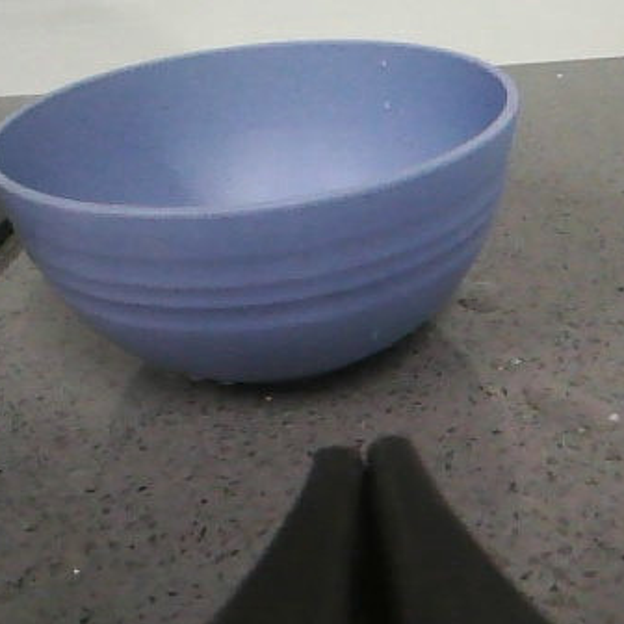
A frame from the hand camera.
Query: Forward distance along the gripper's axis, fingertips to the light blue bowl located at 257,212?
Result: 3.5 in
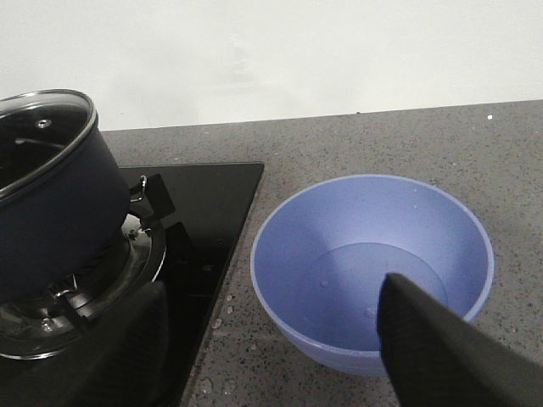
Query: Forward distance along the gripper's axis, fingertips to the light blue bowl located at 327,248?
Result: 8.0 in
